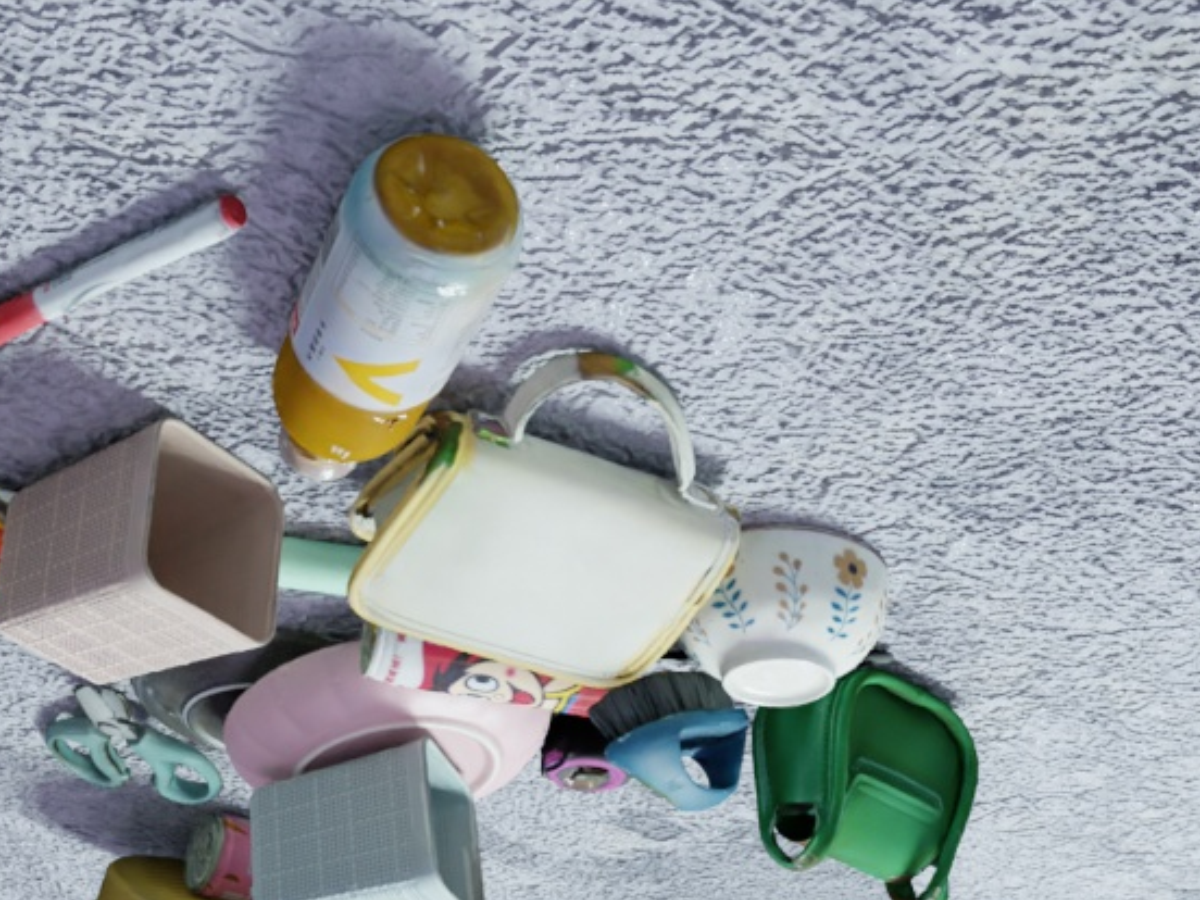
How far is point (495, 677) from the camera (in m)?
1.030
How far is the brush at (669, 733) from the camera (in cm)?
104.1
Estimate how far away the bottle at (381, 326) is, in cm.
79.1
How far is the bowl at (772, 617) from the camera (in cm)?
100.9
